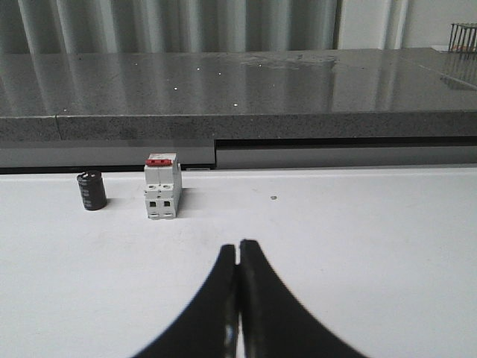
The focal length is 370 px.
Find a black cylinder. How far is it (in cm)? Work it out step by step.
Pixel: (90, 180)
Endpoints: (88, 171), (96, 209)
Span in pixels = √((96 - 88)² + (209 - 171)²) = 39 px
Actual span ≈ 5.2 cm
Distance from the camera = focal length · actual span / span in pixels = 370 · 5.2 / 39 = 49.3 cm
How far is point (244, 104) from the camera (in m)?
0.579
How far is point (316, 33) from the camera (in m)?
1.021
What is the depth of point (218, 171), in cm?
58.4
